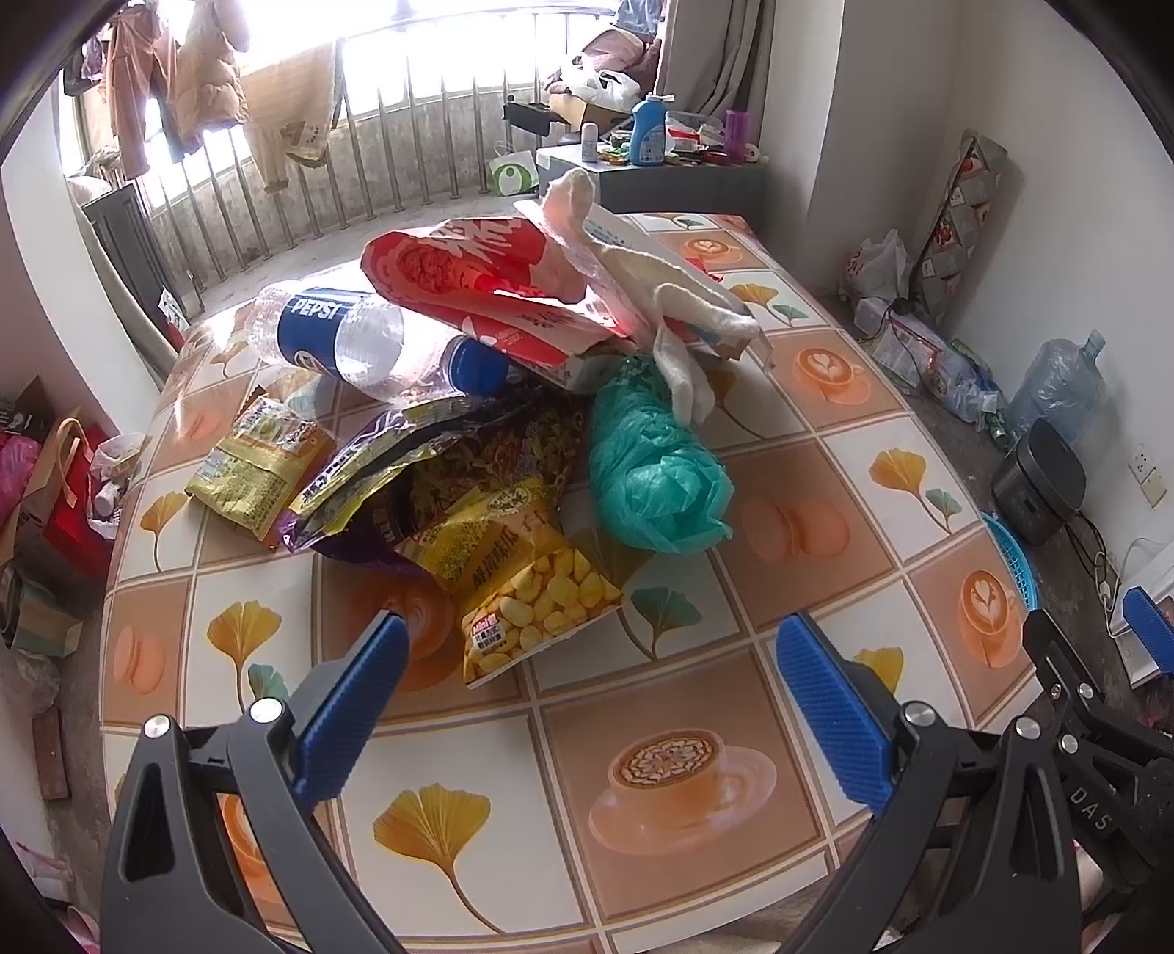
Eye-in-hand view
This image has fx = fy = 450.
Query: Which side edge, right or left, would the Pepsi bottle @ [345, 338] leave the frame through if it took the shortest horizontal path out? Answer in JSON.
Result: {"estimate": "left"}
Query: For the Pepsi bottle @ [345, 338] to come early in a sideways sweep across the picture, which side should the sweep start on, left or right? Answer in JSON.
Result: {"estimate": "left"}
